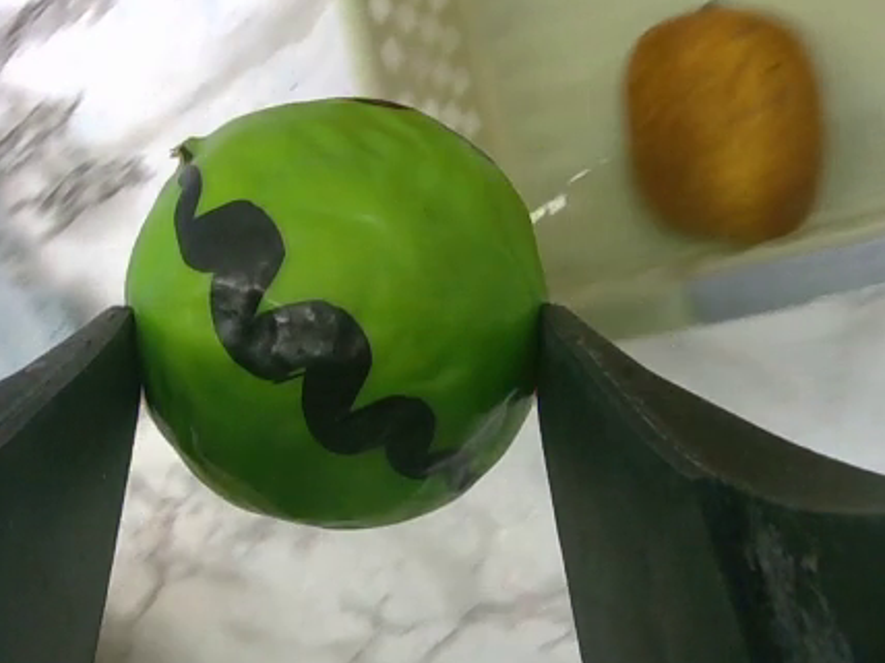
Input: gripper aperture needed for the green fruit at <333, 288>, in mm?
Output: ~67mm
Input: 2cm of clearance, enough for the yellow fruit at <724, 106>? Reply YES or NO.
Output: NO
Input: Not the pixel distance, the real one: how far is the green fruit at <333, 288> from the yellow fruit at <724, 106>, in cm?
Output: ~13.9cm
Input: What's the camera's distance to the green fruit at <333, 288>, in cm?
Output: ~12.1cm
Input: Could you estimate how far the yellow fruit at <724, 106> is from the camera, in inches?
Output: ~8.4in
